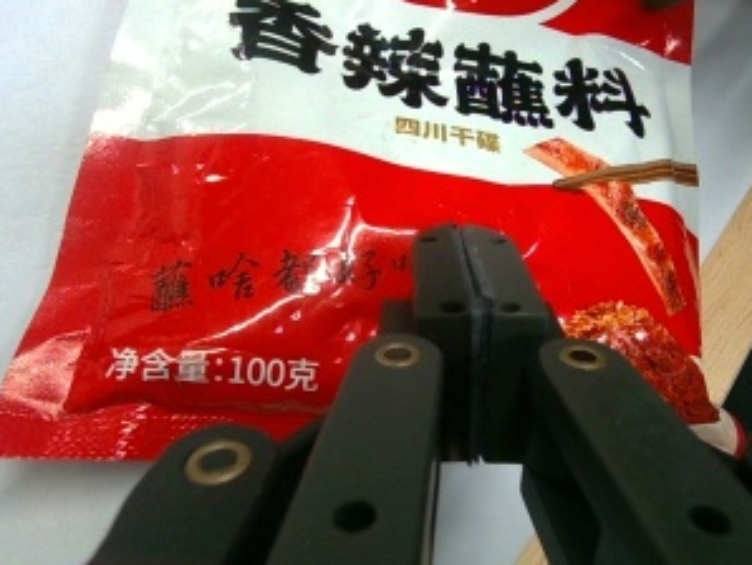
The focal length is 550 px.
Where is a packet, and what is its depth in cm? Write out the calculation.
Location: (329, 117)
Edge pixels: (66, 221), (695, 221)
Apparent span = 695 - 66 = 629 px
Real span ≈ 13.2 cm
Depth = focal length * real span / apparent span = 550 * 13.2 / 629 = 11.5 cm
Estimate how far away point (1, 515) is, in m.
0.092
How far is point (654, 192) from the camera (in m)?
0.125
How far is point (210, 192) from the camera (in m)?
0.102
